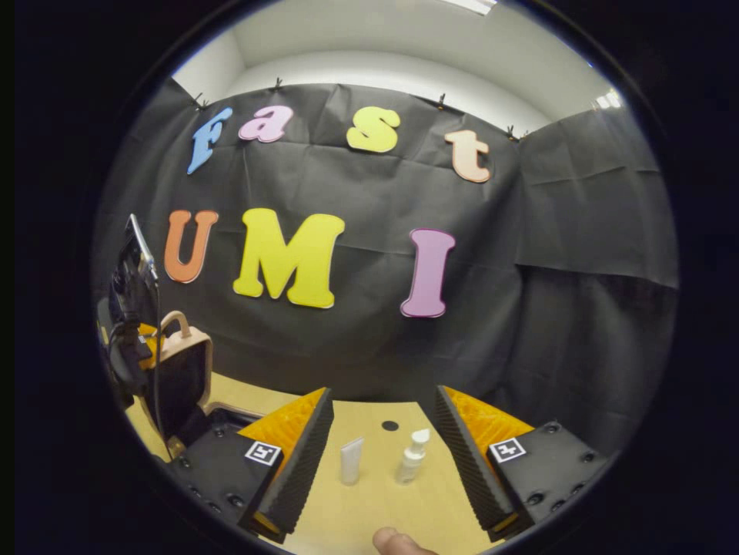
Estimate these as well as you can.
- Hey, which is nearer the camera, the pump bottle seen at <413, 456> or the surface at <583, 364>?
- the pump bottle seen at <413, 456>
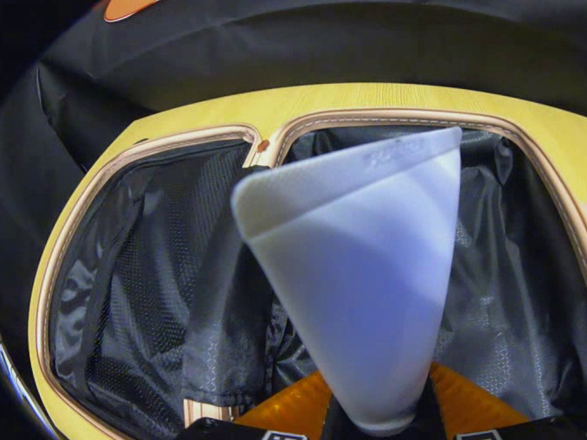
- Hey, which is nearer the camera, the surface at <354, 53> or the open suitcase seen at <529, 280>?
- the open suitcase seen at <529, 280>
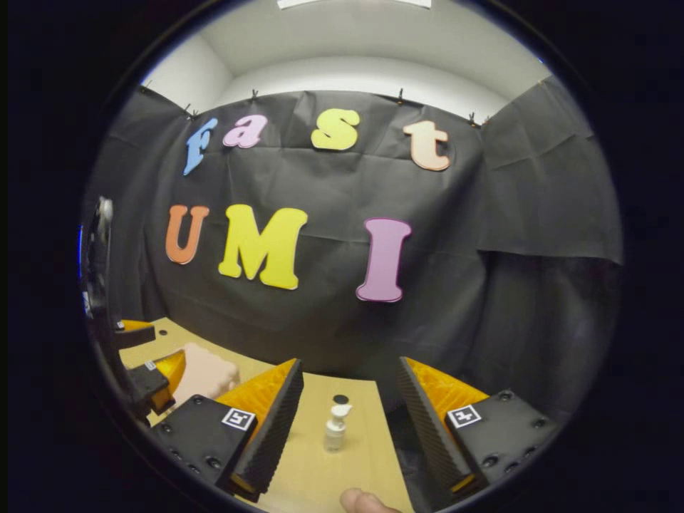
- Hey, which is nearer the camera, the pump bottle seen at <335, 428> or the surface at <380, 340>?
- the pump bottle seen at <335, 428>
